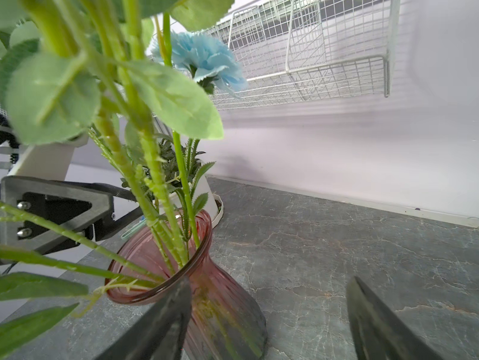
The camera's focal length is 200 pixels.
In this image, should the gripper shift left or right to narrow the gap between itself and the vase @ (227, 333)?
[a] right
[b] left
Answer:
[b]
To line the gripper up with the leafy green blue-flower stem @ (191, 214) along the image's horizontal axis, should it move left or right?
[a] right
[b] left
Answer:
[b]
Would the fingertips stop short of being level with the vase @ (227, 333) if the gripper moved 40 millimeters the way it points?
[a] No
[b] Yes
Answer:
[b]
gripper goes 210 millimeters forward, fingertips short of the leafy green blue-flower stem @ (191, 214)?
[a] No
[b] Yes
Answer:
[a]
